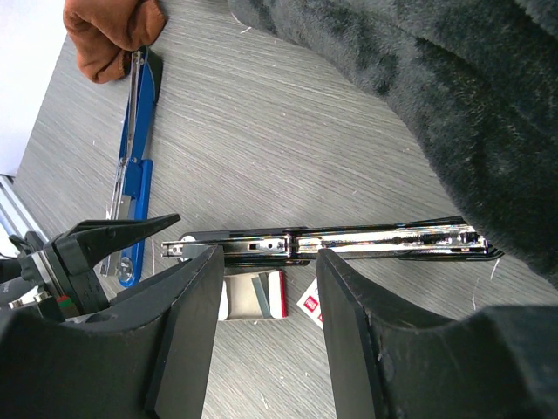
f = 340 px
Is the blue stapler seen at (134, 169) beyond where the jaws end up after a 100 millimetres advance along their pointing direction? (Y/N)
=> Y.
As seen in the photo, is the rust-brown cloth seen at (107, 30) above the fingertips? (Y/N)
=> Y.
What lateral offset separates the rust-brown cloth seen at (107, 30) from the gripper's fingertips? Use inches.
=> Should be 7.7 inches left.
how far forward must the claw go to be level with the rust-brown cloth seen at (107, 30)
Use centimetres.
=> Around 34.3 centimetres to go.
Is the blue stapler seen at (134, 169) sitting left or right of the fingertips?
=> The answer is left.
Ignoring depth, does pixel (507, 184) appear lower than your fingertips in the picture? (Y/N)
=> N.
